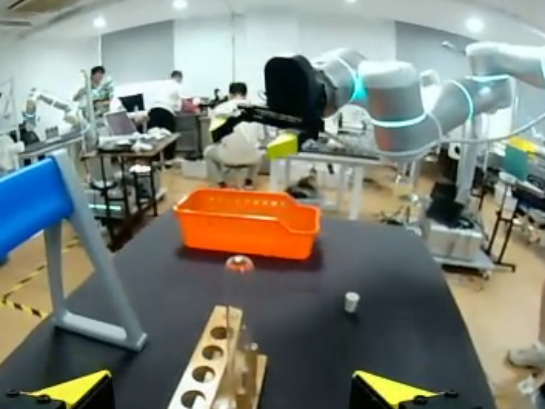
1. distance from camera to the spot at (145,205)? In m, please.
2.82
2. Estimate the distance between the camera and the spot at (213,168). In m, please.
3.47
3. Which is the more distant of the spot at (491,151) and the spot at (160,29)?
spot at (160,29)
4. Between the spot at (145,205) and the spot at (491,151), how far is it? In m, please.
4.81
